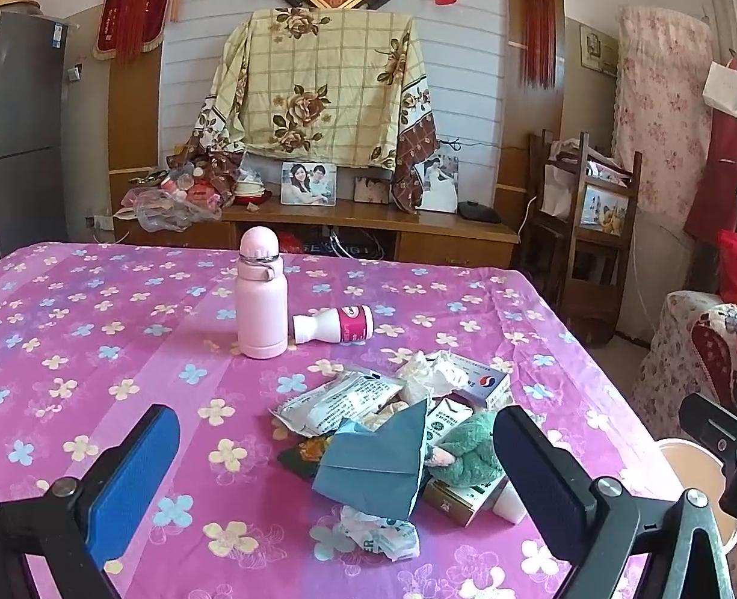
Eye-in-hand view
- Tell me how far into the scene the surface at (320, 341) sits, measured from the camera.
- Approximately 52.2 centimetres
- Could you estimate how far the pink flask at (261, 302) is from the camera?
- Approximately 43.4 centimetres
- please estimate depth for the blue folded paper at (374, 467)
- Approximately 24.5 centimetres
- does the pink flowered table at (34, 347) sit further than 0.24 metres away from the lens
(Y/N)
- Y
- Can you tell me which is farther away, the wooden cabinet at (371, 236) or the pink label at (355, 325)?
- The wooden cabinet
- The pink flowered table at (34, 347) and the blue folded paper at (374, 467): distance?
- Approximately 54.0 centimetres
